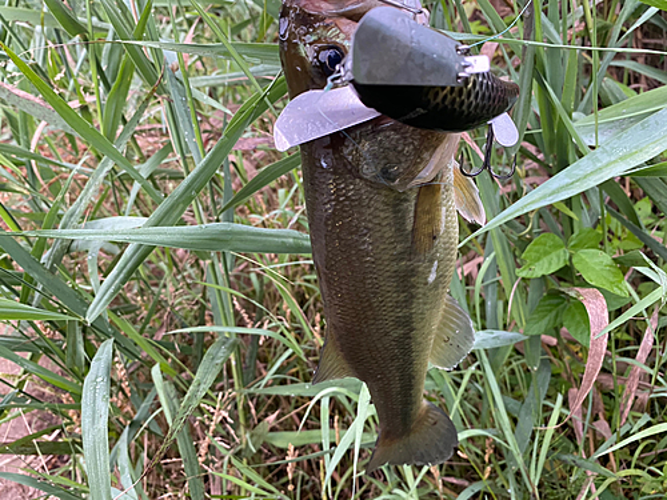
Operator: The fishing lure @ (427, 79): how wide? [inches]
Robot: 1.4
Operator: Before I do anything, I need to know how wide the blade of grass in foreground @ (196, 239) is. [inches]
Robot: 0.6
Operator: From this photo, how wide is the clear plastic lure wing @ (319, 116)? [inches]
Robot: 0.8
